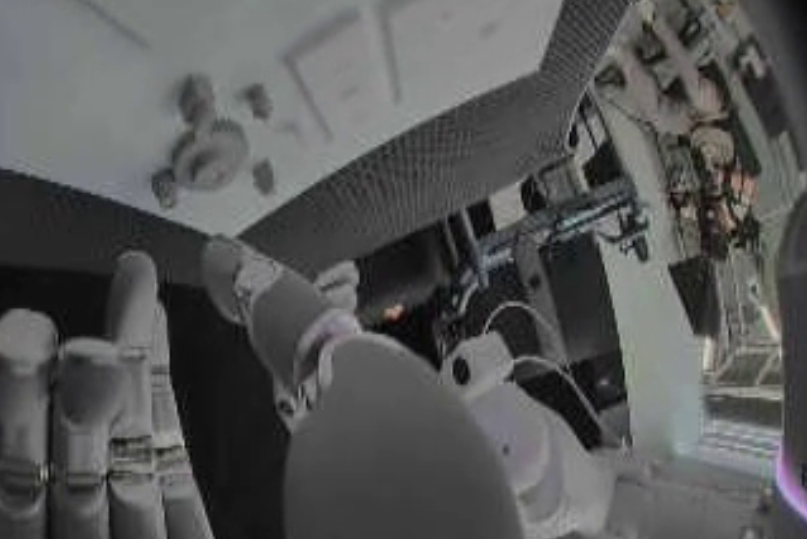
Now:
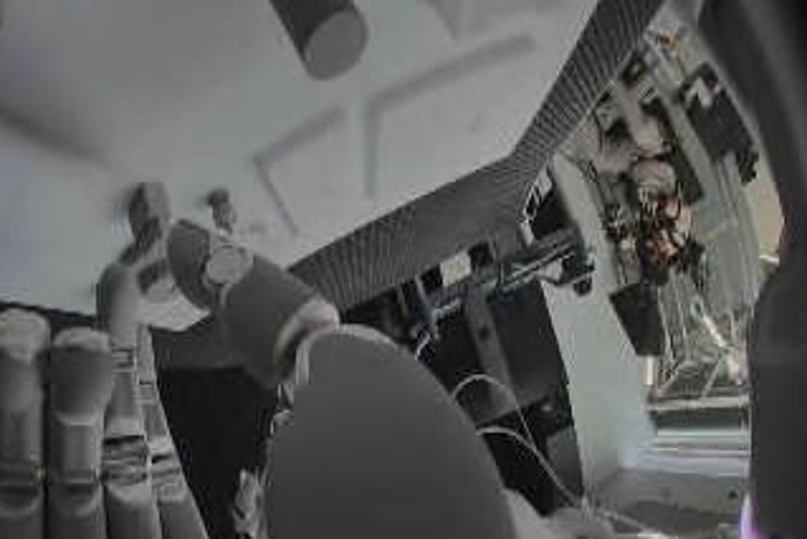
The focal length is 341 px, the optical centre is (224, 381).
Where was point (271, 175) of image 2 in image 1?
[300, 70]
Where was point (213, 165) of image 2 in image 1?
[249, 56]
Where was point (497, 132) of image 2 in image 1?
[516, 42]
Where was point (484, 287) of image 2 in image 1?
[536, 235]
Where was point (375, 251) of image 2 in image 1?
[414, 170]
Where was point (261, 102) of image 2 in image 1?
[285, 4]
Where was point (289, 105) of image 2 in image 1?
[309, 7]
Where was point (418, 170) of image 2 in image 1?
[441, 77]
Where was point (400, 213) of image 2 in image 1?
[433, 127]
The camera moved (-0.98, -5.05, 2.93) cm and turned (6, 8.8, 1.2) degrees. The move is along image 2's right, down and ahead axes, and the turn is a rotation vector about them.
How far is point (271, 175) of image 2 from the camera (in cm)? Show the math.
In image 1: (300, 70)
Lens distortion: too large to triangulate
Depth ≈ 17.3 cm
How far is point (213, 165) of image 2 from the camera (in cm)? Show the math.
In image 1: (249, 56)
Lens distortion: too large to triangulate
Depth ≈ 15.9 cm
